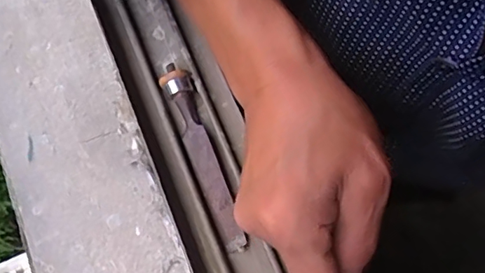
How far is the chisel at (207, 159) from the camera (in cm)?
32.3
